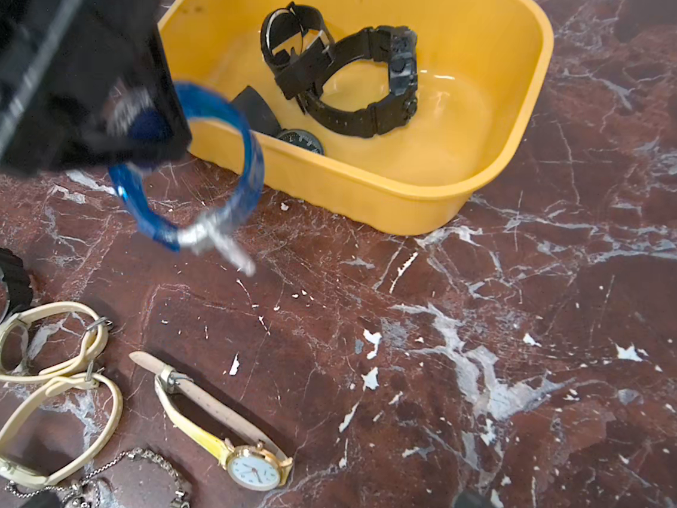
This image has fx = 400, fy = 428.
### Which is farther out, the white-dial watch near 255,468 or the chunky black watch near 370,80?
the chunky black watch

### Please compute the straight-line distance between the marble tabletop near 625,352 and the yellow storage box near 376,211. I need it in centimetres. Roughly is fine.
roughly 16 cm

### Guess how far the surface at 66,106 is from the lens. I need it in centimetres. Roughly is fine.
roughly 11 cm

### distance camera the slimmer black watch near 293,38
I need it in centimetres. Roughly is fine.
roughly 35 cm

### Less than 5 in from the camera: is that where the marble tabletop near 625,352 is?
no

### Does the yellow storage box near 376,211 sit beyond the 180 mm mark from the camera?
yes

